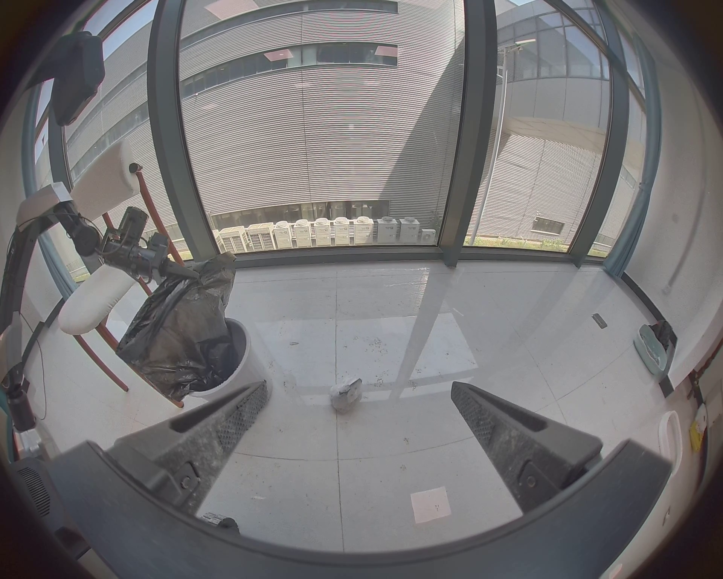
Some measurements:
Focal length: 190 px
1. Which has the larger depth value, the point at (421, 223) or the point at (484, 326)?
the point at (421, 223)
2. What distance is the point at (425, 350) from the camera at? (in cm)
about 69.2 centimeters
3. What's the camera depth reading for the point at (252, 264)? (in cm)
about 106.6 centimeters
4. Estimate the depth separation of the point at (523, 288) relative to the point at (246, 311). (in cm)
about 15.6 centimeters
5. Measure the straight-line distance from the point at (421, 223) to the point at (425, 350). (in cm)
about 75.2 centimeters
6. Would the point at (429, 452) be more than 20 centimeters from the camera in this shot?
yes
